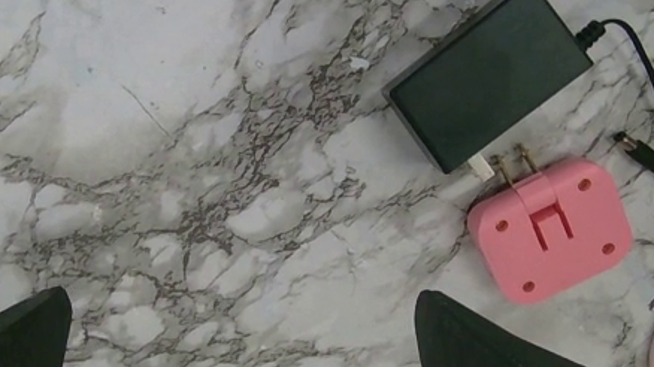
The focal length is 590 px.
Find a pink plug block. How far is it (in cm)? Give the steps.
Position in the image: (547, 226)
Edges: (485, 261), (619, 198)
Apparent size = √((619 - 485)² + (261 - 198)²) = 148 px
Real size ≈ 6.6 cm
Distance = focal length · real size / apparent size = 590 · 6.6 / 148 = 26.3 cm
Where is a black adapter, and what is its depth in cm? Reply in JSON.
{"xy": [487, 75], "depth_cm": 23.9}
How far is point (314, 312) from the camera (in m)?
0.306
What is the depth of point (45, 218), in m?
0.296
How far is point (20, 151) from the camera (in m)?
0.287
